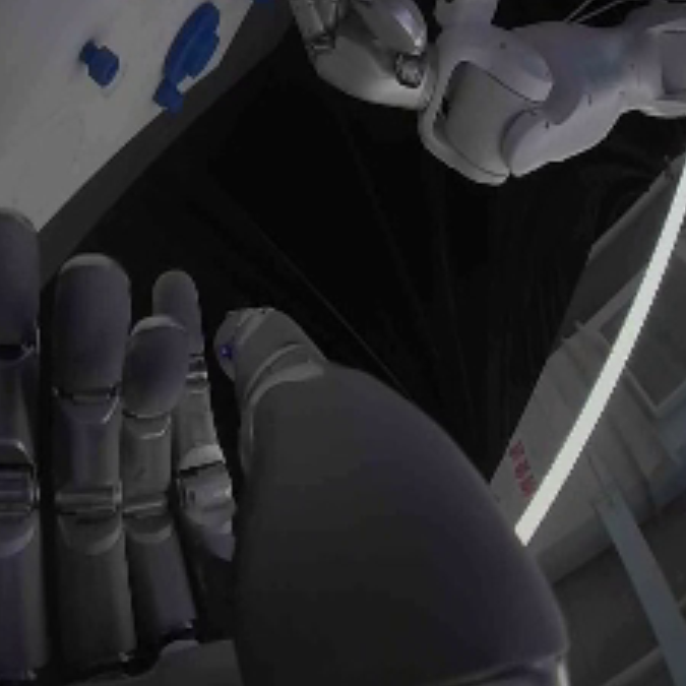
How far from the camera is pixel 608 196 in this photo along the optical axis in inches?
51.31

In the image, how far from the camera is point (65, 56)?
12.4 centimetres

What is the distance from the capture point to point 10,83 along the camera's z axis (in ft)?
0.329

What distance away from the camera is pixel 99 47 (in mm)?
140

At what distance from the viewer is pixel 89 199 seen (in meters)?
0.308

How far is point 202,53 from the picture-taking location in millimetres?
282

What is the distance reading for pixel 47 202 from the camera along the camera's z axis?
0.214m

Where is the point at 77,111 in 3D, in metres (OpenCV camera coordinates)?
(-0.144, -0.110, 0.187)

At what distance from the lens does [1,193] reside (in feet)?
0.502

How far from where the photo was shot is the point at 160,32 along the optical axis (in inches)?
8.91
